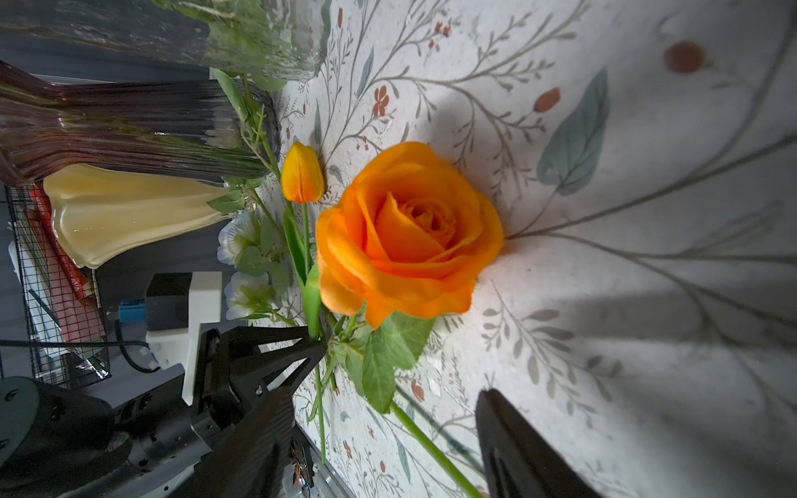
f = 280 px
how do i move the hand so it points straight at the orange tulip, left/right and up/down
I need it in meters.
left 0.069 m, up 0.031 m

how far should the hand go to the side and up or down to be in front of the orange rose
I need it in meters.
right 0.007 m, up 0.047 m

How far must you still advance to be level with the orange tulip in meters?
0.156 m

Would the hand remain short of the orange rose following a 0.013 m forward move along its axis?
yep

